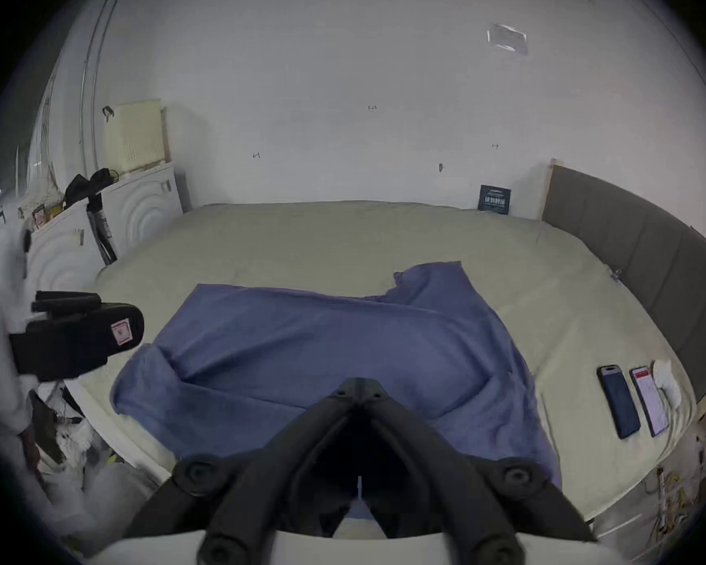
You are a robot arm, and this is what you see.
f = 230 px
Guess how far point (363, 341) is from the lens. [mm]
It's roughly 332 millimeters from the lens.
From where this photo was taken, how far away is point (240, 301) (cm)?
About 41.0 centimeters.
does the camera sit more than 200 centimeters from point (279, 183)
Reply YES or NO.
NO
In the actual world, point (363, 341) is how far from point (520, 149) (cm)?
Around 120.3 centimeters.
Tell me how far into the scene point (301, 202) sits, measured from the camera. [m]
The camera is 1.098 meters from point (301, 202).
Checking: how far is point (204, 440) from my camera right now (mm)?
187 millimeters or so.
